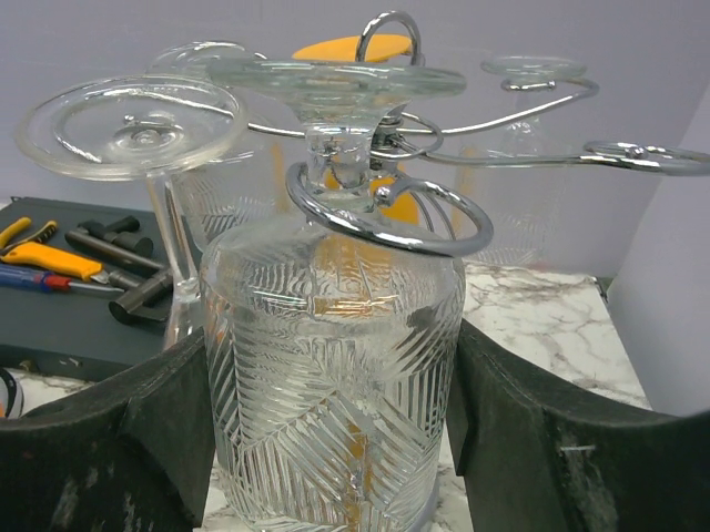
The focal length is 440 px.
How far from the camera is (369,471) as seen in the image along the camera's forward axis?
108 millimetres

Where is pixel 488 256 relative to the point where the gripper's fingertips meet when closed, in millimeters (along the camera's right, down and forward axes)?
(209, -39, 529)

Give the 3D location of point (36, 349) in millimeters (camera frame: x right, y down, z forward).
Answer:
(-333, 83, 443)

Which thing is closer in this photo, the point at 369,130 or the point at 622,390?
the point at 369,130

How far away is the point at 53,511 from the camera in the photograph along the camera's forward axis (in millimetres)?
63

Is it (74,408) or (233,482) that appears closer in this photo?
(74,408)

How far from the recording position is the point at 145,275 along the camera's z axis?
534 millimetres

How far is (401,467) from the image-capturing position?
4.39 inches

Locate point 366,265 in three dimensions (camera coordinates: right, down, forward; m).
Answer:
(0.002, -0.001, 0.099)

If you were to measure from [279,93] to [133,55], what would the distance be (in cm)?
63.1

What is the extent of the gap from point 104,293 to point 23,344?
3.67 inches

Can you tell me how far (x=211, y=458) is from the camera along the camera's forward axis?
121 mm

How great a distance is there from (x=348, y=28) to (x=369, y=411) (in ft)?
1.78

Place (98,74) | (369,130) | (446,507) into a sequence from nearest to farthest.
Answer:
(369,130) → (446,507) → (98,74)

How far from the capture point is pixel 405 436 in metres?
0.11

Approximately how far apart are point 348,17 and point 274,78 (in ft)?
1.67

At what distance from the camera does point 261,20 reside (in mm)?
541

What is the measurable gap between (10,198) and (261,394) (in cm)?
90.6

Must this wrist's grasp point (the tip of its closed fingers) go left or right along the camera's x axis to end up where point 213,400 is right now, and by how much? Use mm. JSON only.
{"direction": "left", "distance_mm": 33}

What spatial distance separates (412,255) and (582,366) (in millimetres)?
499

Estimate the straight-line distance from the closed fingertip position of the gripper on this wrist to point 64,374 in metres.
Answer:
0.45

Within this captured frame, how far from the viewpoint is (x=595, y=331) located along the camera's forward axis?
1.849ft

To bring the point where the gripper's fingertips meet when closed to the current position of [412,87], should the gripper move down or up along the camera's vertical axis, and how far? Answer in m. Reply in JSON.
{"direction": "up", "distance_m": 0.058}

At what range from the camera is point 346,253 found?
0.327ft

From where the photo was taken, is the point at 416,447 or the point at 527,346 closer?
the point at 416,447

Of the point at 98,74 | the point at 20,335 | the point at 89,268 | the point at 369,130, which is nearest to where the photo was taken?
the point at 369,130

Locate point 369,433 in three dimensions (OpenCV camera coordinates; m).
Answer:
(0.003, 0.039, 0.104)
